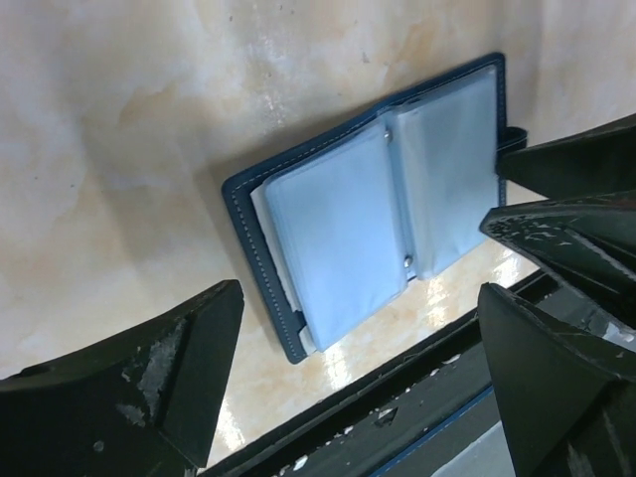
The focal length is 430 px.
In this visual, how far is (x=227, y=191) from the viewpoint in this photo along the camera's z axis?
0.17 m

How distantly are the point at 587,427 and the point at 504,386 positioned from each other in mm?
45

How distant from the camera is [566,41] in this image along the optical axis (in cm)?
22.9

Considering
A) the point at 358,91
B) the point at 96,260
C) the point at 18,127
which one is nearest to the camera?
the point at 18,127

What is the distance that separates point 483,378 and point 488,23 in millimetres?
261

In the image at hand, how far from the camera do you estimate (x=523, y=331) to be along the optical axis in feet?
0.34

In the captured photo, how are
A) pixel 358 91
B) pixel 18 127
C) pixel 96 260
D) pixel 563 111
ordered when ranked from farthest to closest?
pixel 563 111, pixel 358 91, pixel 96 260, pixel 18 127

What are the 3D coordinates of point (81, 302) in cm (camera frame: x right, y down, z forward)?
(-8.4, 2.3, 16.1)

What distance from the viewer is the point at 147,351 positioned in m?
0.09

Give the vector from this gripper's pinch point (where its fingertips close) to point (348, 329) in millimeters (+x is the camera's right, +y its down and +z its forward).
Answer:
(2, 26, 67)

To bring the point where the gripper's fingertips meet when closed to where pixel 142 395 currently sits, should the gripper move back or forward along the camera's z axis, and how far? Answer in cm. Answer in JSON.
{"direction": "back", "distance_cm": 6.2}

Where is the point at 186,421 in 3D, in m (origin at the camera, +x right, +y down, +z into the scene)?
(-0.031, 0.044, 0.106)

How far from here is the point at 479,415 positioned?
0.35 metres

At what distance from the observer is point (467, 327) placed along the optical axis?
0.30 m

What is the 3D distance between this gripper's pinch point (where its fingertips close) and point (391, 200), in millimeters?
67

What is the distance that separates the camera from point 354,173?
18.3 cm

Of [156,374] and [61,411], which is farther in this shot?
[156,374]

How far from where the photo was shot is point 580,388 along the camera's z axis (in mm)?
75

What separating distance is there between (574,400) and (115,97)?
149 millimetres

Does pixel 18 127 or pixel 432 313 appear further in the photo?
pixel 432 313

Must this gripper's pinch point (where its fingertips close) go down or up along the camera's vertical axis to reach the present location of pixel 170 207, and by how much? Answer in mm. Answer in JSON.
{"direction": "up", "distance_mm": 31}

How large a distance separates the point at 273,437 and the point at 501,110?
21.9 cm

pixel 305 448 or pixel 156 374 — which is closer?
pixel 156 374

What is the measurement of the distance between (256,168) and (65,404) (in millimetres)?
118

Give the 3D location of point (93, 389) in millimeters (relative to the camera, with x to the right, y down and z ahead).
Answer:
(-35, 24, 71)

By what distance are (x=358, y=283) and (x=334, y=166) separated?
2.39 inches

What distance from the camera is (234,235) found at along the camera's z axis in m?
0.18
